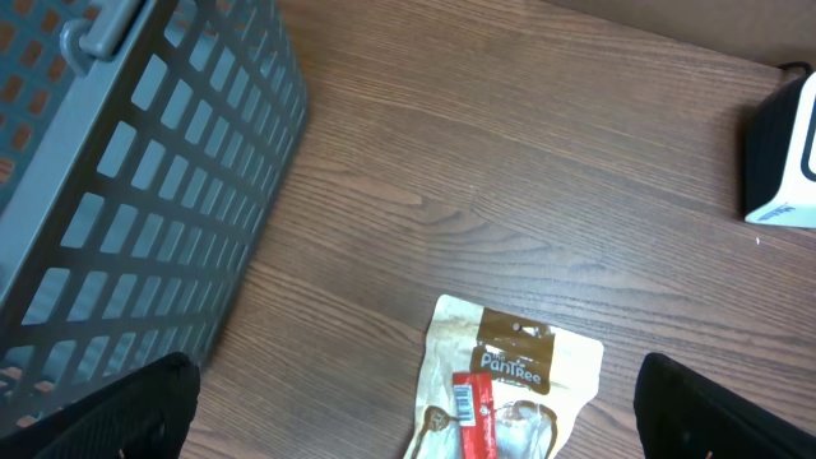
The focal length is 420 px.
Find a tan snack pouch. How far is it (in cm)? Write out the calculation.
Location: (511, 369)
Endpoints: (419, 375), (583, 406)
Apparent span = √((583 - 419)² + (406 - 375)²) = 167 px
Real span ≈ 14.7 cm
Depth = focal length · real span / apparent span = 420 · 14.7 / 167 = 37.0 cm
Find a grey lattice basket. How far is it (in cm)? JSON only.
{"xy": [134, 216], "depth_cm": 21.6}
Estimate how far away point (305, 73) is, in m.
0.454
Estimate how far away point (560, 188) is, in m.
0.411
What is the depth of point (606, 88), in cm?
42.6
